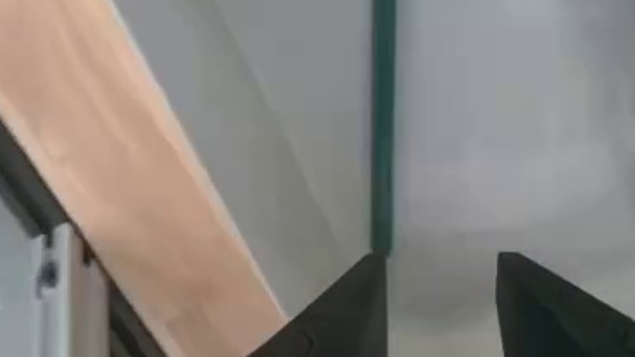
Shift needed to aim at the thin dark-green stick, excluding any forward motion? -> Left by 1.2 centimetres, up by 3.3 centimetres.
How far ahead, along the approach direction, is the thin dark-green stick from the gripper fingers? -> Approx. 9.2 centimetres.
